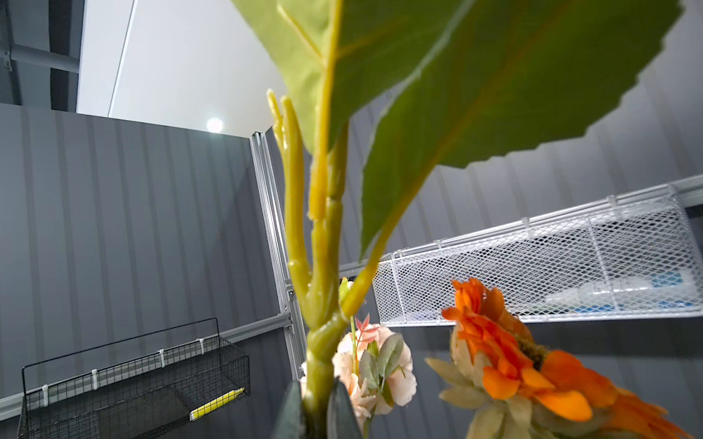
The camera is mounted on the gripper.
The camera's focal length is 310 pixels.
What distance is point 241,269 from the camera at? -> 0.849m
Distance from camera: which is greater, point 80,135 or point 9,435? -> Point 80,135
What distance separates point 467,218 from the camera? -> 0.576m
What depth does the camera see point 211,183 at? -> 0.843m
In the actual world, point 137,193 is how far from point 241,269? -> 0.319m
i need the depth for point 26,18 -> 1.834m
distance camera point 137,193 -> 0.700m
